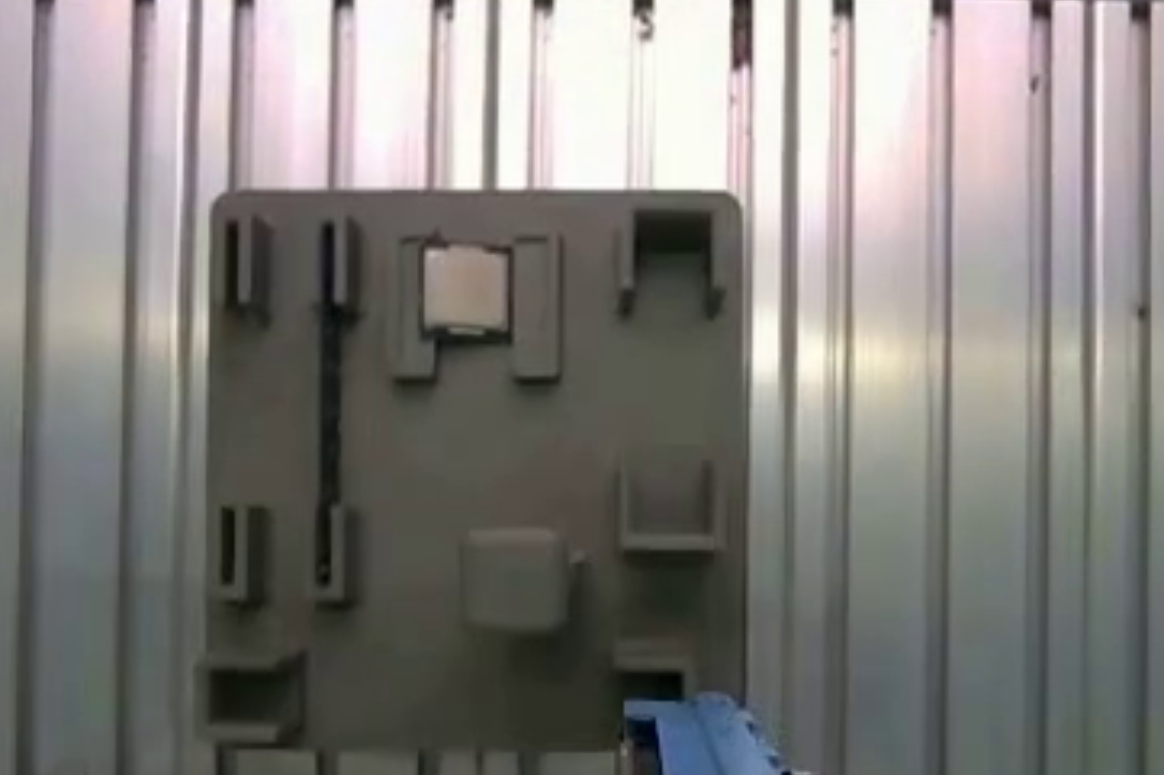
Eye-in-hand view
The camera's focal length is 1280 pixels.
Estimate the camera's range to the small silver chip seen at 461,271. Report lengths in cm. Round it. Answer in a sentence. The small silver chip seen at 461,271 sits 49 cm from the camera.
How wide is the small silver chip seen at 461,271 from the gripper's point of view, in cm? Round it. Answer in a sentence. Edge to edge, the small silver chip seen at 461,271 spans 3 cm.
